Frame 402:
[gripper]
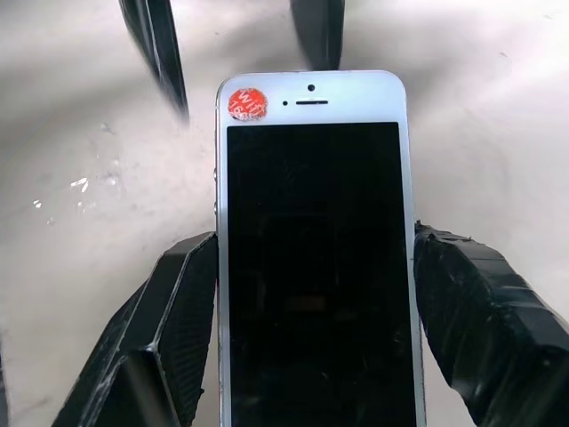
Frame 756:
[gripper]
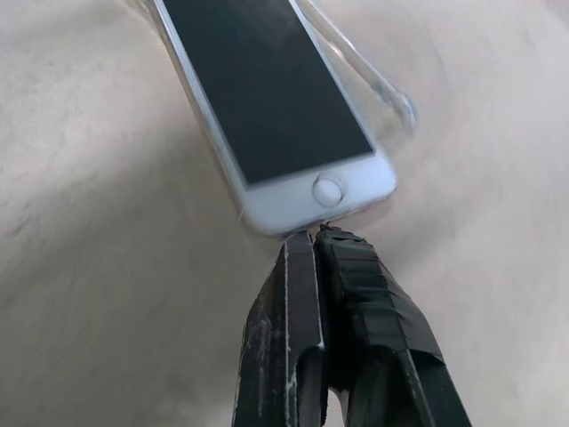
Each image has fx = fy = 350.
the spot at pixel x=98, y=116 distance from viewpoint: 4.7 inches.
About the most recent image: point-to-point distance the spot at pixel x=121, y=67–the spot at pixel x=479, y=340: 6.5 inches.
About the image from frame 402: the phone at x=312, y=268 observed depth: 3.7 inches.
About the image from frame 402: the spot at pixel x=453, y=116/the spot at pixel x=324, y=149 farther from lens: The spot at pixel x=453, y=116.
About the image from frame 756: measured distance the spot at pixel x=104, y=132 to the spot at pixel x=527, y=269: 6.7 inches.
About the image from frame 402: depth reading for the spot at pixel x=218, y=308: 3.7 inches.
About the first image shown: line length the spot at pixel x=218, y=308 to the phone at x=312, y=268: 1.1 inches.
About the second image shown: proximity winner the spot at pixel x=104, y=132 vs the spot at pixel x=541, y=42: The spot at pixel x=104, y=132.
